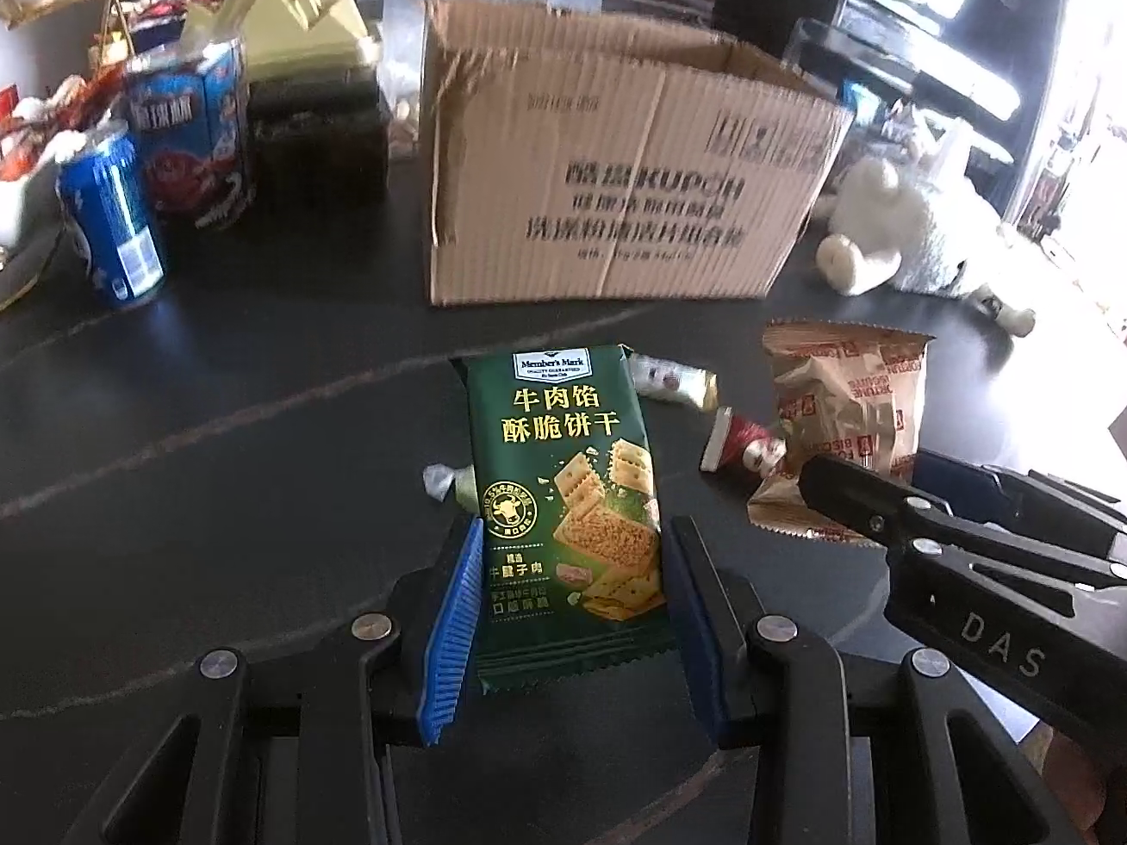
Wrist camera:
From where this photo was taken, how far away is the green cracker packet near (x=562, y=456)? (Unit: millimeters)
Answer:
The depth is 129 millimeters.
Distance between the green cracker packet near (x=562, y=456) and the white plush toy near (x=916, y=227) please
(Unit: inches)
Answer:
It's about 16.4 inches.
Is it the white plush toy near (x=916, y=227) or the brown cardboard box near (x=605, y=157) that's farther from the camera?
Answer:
The white plush toy, by depth.
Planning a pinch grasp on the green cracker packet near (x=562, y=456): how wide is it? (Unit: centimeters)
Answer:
Just about 4.2 centimeters.
